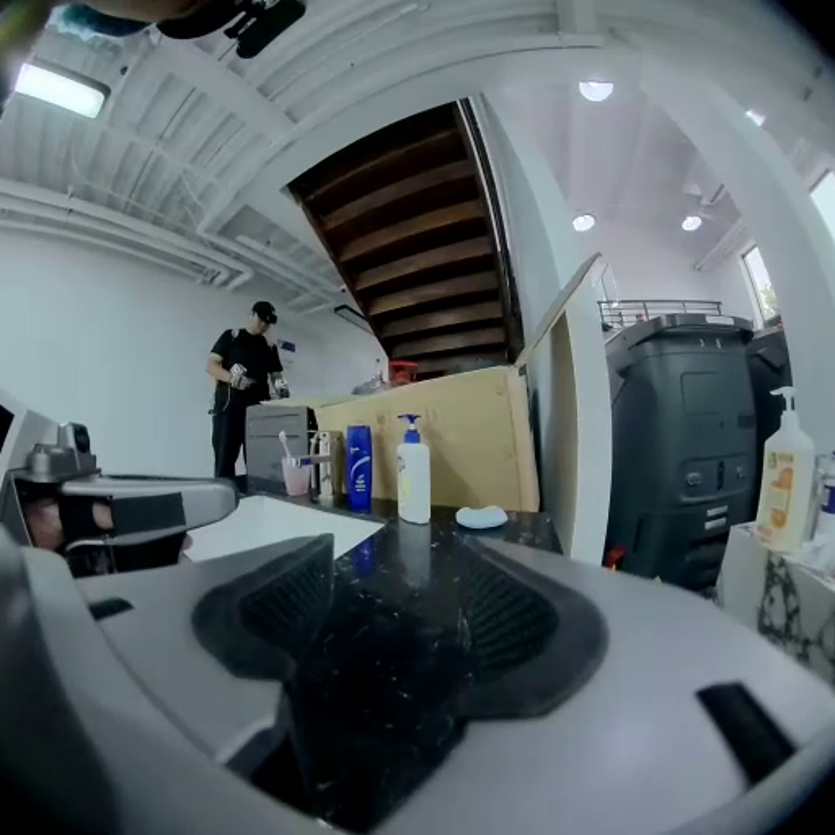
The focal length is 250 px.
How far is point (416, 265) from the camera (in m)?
1.816
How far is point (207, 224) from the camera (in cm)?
137.9
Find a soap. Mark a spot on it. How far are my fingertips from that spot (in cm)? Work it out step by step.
Where the fingertips would meet: pixel (379, 532), depth ≈ 10.7 cm
Soap: pixel (481, 517), depth ≈ 39.0 cm
Ahead = object depth - fingertip depth = 39.0 - 10.7 = 28.3 cm
Right of the fingertips ≈ 15.6 cm
Down from the fingertips ≈ 12.0 cm
Distance = sqrt(ahead^2 + right^2 + down^2) = sqrt(28.3^2 + 15.6^2 + 12.0^2) = 34.5 cm
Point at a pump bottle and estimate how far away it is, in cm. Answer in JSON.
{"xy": [413, 473], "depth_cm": 43.7}
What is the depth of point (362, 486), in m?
0.532
